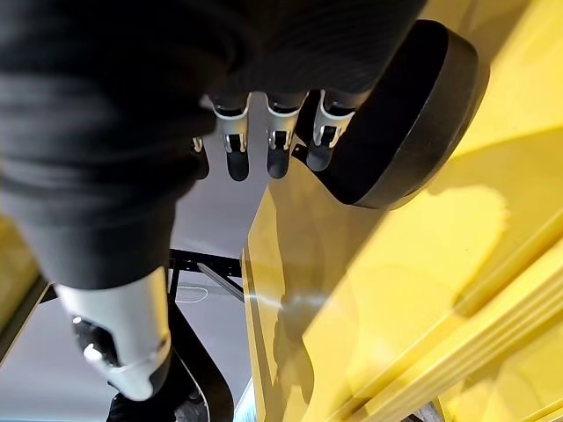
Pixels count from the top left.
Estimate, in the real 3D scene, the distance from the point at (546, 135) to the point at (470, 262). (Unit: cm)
8.1 cm

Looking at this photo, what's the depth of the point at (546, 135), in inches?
5.9 in

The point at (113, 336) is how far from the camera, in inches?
2.9 in

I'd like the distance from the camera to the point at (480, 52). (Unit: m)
0.196 m

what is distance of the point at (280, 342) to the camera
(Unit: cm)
40.3 cm

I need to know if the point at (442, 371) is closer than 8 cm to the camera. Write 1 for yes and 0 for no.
0

